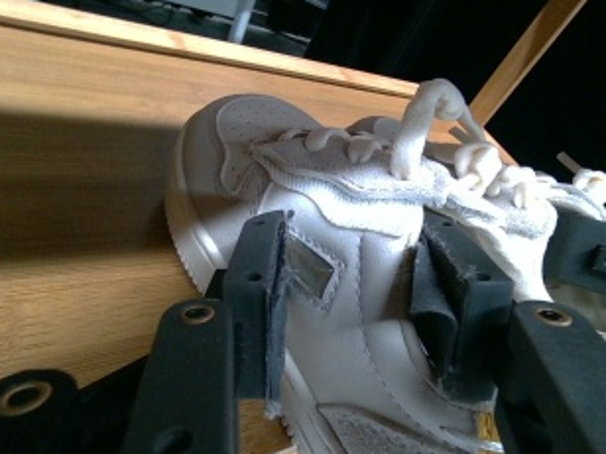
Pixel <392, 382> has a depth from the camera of 0.09 metres.
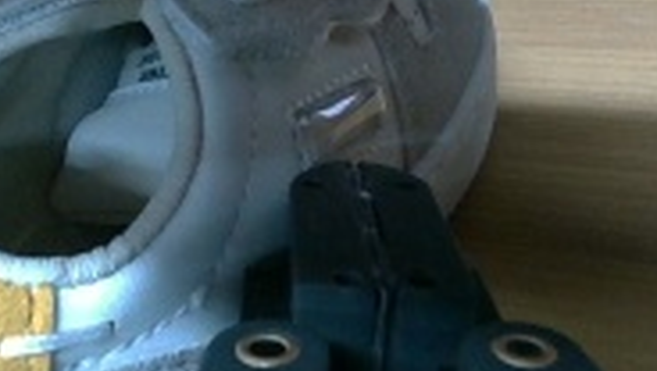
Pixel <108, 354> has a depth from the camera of 0.09 metres.
